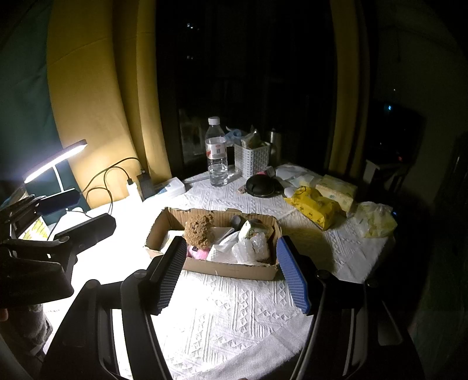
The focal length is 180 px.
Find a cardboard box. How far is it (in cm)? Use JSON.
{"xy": [171, 218], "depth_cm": 41.9}
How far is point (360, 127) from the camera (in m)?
0.70
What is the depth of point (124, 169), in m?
0.45
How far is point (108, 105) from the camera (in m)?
0.32
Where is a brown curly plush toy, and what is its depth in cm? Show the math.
Position in the image: (197, 226)
Edge pixels: (184, 230), (208, 231)
Size in the image = sqrt((208 - 184)**2 + (231 - 230)**2) = 24 px
Real size ~ 4.9 cm
Distance from the camera = focal length * real size / size in the image = 180 * 4.9 / 24 = 36.8 cm
